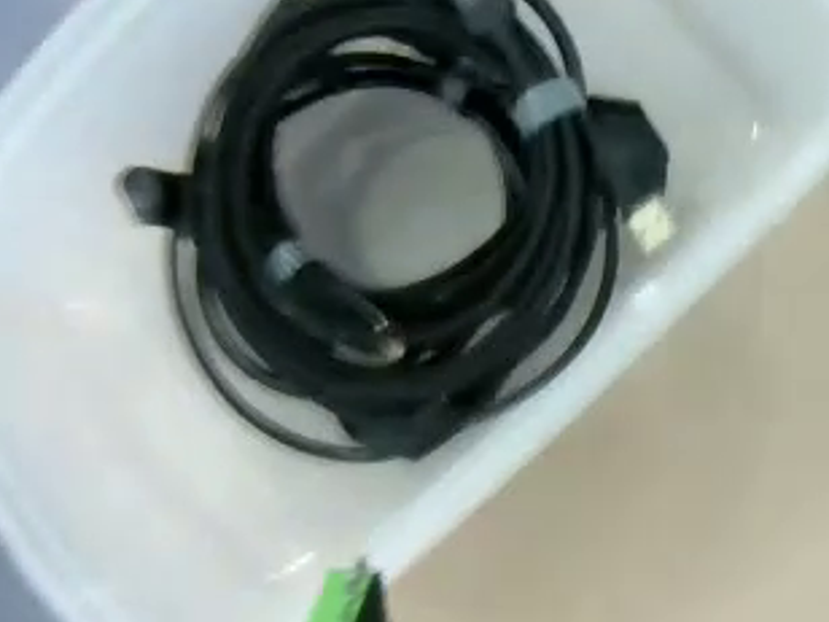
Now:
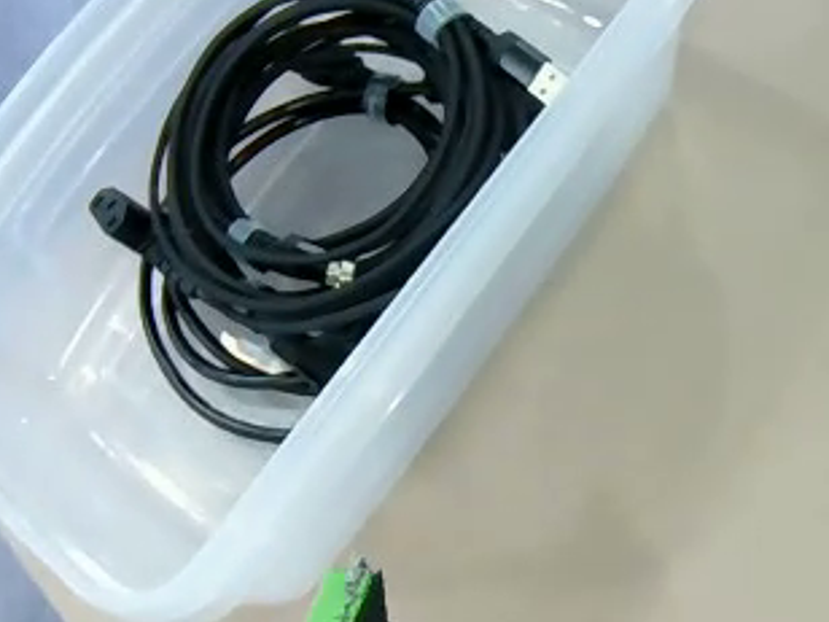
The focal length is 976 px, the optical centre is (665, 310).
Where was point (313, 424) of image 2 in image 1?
hidden
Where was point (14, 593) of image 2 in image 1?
out of view
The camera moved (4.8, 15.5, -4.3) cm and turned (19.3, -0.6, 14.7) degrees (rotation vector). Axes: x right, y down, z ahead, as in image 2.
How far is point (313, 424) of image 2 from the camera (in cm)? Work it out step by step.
Same point in image 1: hidden, so can't triangulate
Estimated depth ≈ 26.6 cm
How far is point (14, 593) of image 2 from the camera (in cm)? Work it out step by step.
Same point in image 1: out of view, so can't triangulate
Estimated depth ≈ 125.9 cm
